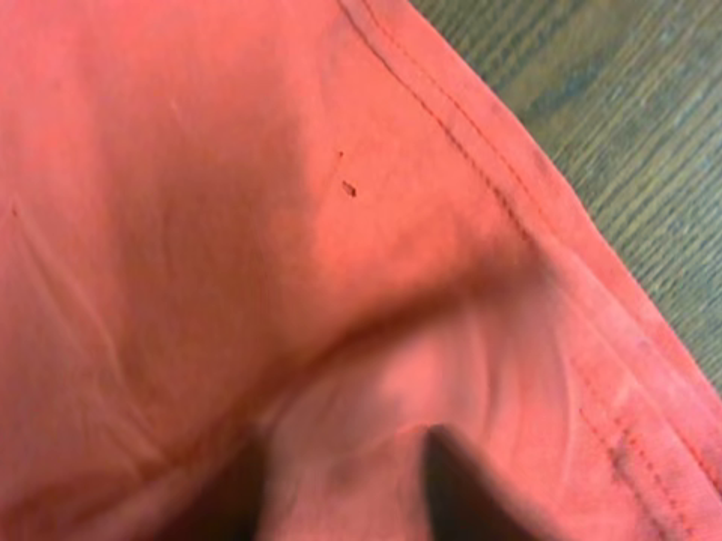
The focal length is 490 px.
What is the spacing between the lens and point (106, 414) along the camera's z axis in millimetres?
196

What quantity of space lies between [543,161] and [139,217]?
138 mm

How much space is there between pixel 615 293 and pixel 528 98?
0.170ft

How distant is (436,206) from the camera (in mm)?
131

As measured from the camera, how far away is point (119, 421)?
0.193 meters

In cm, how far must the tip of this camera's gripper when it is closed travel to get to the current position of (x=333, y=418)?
5.7

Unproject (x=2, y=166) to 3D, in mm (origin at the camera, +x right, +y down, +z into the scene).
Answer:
(-155, -45, 203)

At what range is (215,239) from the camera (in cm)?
16.2

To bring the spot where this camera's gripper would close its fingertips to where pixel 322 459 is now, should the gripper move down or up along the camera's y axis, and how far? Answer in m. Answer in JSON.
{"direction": "down", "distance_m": 0.025}

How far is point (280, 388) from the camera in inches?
6.26

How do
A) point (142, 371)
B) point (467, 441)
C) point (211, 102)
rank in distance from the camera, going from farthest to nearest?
point (142, 371) → point (211, 102) → point (467, 441)

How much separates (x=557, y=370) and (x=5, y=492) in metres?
0.260

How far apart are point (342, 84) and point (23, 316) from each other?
0.176 m

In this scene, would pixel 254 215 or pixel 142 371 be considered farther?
pixel 142 371

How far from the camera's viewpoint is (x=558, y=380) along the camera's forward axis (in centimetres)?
12.4

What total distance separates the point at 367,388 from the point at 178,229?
0.086m

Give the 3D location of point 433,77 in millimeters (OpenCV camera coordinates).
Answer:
(19, -51, 129)

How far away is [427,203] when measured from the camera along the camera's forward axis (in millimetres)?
132

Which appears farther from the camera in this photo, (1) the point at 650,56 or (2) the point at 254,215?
(2) the point at 254,215

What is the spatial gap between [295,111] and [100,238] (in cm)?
9.7

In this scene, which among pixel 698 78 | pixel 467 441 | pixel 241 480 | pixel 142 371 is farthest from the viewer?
pixel 142 371

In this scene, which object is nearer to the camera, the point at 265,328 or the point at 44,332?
the point at 265,328

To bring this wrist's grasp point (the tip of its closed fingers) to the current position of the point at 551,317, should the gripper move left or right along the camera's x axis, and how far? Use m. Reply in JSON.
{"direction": "right", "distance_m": 0.051}

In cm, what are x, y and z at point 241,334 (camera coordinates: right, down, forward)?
(-4.0, 2.2, 16.3)

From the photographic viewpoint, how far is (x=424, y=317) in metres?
0.137

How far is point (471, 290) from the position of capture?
13.1 centimetres

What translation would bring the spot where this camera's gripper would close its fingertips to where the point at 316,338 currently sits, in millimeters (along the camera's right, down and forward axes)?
(-10, -13, 56)
